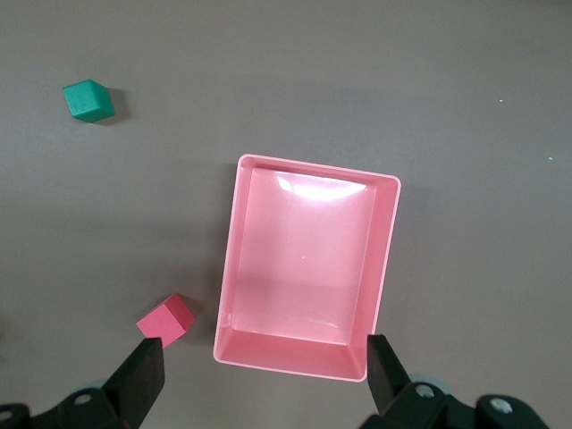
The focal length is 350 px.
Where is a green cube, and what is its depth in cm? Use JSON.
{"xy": [88, 98], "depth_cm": 54.7}
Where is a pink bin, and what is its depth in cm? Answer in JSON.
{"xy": [313, 223], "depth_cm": 60.7}
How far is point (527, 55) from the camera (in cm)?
57.9
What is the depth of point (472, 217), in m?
0.61
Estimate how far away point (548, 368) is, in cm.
63.1
